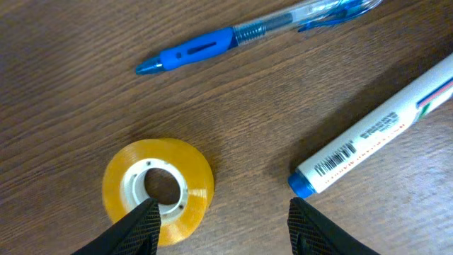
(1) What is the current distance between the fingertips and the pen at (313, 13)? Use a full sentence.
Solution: The straight-line distance between the gripper tips and the pen at (313, 13) is 0.103 meters.
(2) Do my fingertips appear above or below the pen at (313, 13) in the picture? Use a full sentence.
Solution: In the picture, the fingertips are below the pen at (313, 13).
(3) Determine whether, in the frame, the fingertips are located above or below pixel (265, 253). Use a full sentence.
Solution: The fingertips appear above pixel (265, 253) in the frame.
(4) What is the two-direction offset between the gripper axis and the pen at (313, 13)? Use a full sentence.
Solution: Aligning the claw with the pen at (313, 13) in the gripper's frame takes 0.044 meters right and 0.073 meters up.
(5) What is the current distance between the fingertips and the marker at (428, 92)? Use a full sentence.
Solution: The straight-line distance between the gripper tips and the marker at (428, 92) is 0.105 meters.
